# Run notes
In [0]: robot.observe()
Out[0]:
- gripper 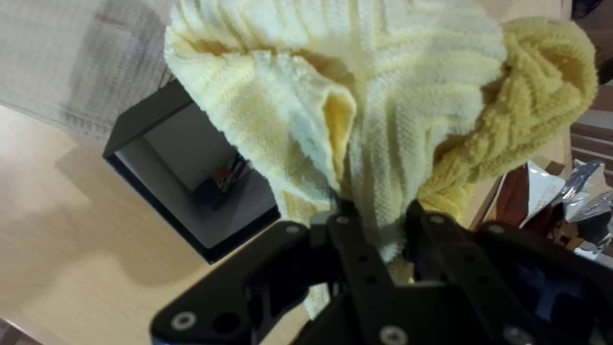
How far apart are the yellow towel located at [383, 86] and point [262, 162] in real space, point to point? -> 56 millimetres
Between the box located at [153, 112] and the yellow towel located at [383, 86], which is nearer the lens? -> the yellow towel
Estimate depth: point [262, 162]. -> 145 millimetres
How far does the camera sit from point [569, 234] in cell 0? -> 516 millimetres
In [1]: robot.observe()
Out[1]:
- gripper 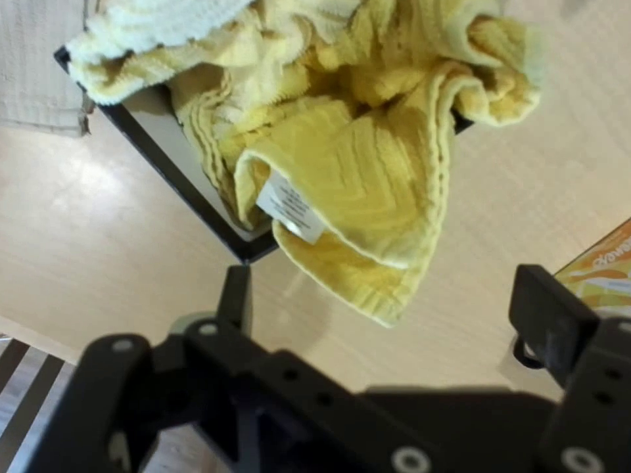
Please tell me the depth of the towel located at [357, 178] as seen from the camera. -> 216 millimetres
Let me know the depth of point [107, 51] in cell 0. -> 301 millimetres
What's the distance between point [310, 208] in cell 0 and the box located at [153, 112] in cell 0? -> 187 millimetres
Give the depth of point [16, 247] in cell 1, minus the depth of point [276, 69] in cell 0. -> 199 millimetres
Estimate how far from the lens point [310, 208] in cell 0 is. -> 155 millimetres
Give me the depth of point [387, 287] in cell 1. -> 215 millimetres
